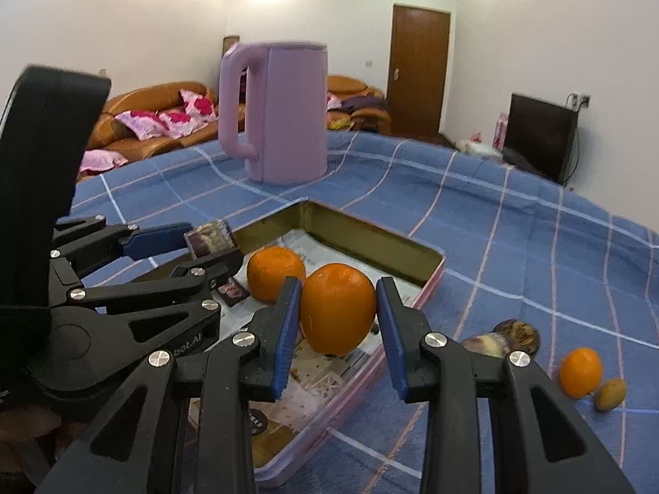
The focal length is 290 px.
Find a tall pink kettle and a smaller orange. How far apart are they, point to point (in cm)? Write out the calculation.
Tall pink kettle: at (285, 149), depth ≈ 40.8 cm
Smaller orange: at (277, 263), depth ≈ 20.4 cm
Gap in the image plane ≈ 13.1 cm
Depth gap = 40.8 − 20.4 = 20.4 cm
Straight-line distance = √(gap in the image plane² + depth gap²) = √(13.1² + 20.4²) = 24.2 cm
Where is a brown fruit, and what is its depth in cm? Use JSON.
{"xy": [339, 298], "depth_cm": 10.8}
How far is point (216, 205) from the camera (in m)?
0.346
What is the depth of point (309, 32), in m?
3.659
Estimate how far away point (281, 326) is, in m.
0.086
